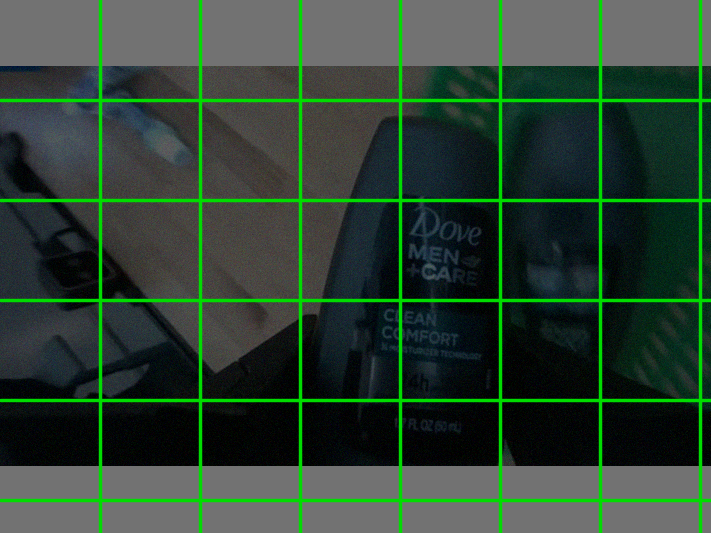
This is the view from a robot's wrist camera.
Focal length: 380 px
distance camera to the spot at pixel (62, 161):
41.4 centimetres.
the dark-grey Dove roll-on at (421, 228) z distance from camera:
7.4 centimetres.
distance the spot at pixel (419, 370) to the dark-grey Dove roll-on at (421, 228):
2.7 centimetres.
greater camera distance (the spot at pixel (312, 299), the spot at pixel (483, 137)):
The spot at pixel (312, 299).
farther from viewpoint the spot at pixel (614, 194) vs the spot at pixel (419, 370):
The spot at pixel (614, 194).
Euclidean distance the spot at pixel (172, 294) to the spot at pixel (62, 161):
22.0 centimetres.
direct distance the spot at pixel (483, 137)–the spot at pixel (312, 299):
18.4 centimetres.
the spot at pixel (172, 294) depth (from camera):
34.6 centimetres.
